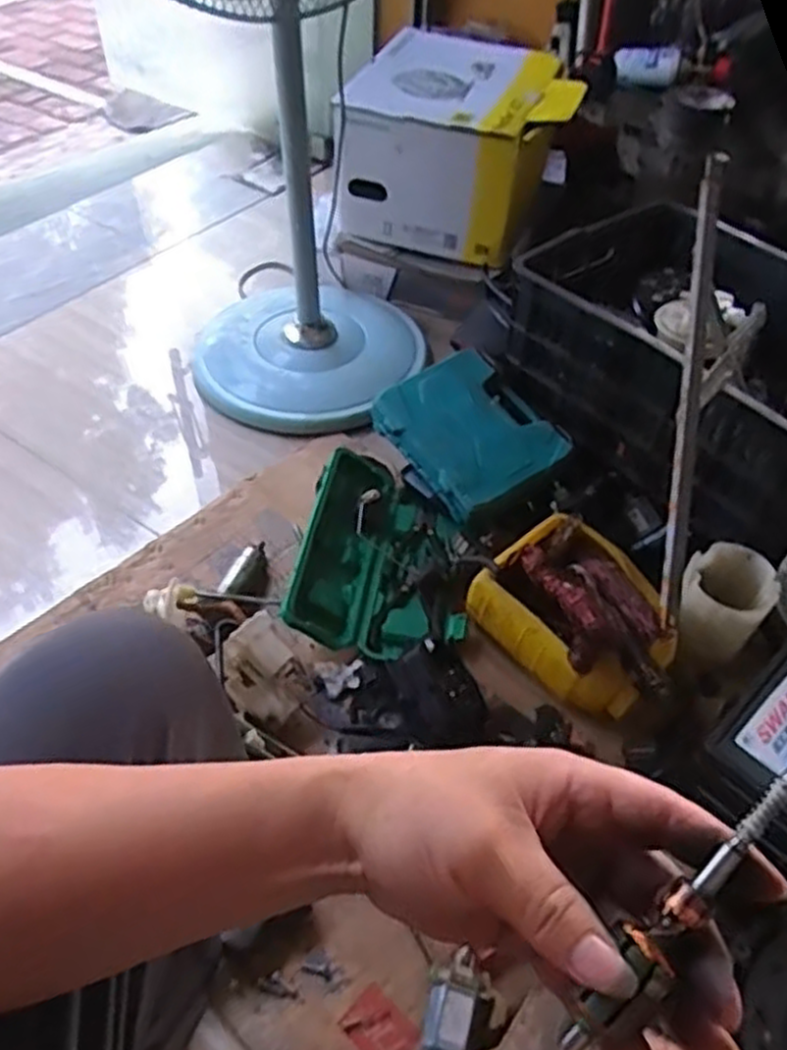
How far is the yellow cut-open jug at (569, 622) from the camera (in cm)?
89.3
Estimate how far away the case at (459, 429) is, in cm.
110.8
